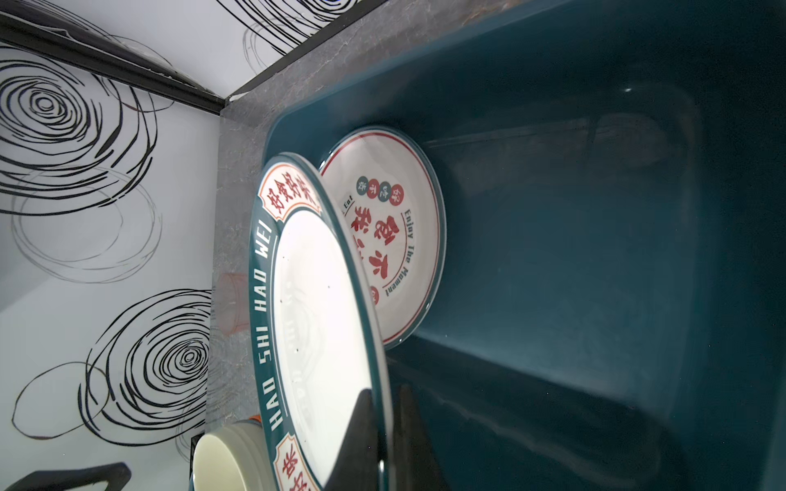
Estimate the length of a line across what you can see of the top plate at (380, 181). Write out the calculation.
Real size ≈ 16.9 cm
Edge pixels: (360, 129), (428, 309)
Size in pixels = √((428 − 360)² + (309 − 129)²) = 192 px
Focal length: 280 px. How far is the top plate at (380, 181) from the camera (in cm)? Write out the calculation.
Depth = focal length × real size ÷ size in pixels = 280 × 16.9 ÷ 192 = 24.6 cm
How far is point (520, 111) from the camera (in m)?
0.193
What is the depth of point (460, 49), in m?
0.157
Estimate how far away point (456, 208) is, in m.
0.224
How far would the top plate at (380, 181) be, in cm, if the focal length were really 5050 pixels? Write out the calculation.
Depth = focal length × real size ÷ size in pixels = 5050 × 16.9 ÷ 192 = 444.5 cm
